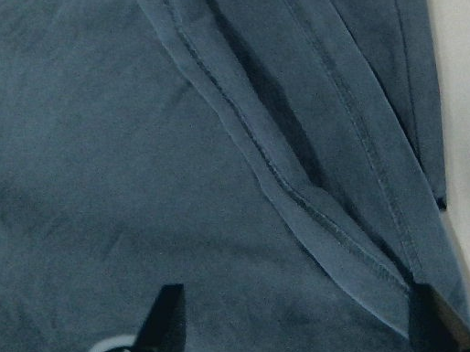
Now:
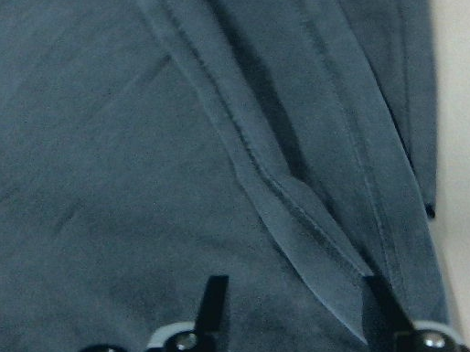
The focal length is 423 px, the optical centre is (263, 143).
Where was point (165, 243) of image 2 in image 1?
[205, 255]
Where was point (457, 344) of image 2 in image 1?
on the gripper
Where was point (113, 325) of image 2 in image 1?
hidden
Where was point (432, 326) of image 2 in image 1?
on the gripper
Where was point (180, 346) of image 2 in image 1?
on the gripper
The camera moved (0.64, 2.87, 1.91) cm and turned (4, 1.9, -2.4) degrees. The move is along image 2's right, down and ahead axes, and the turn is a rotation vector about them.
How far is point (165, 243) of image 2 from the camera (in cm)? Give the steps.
Same point in image 1: (205, 255)
Lens distortion: small
Corrected for the turn = (205, 255) rotated by (-4, -1.9, 2.4) degrees = (184, 285)
Parallax in y = 285 - 243 = 42 px
Pixels from centre = 285 - 143 = 142 px
Depth = (focal length * move down - pixels from centre * move ahead) / parallax = (423 * 2.87 - 142 * 1.91) / 42 = (1214.01 - 271.22) / 42 = 942.79 / 42 = 22.4 cm
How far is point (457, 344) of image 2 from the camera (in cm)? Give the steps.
Same point in image 1: it moves with the camera, so can't triangulate
Depth by eye ~ 10.1 cm
